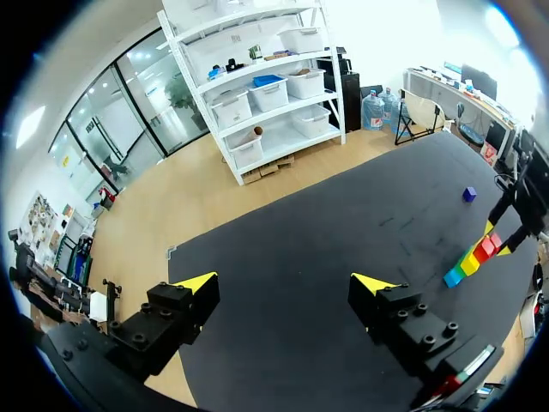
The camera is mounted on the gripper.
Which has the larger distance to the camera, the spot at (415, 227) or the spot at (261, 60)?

the spot at (261, 60)

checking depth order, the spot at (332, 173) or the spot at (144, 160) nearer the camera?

the spot at (332, 173)

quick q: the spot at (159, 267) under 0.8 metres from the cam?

no

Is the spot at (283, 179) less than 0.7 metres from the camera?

no

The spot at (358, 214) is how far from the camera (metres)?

roughly 0.38 metres

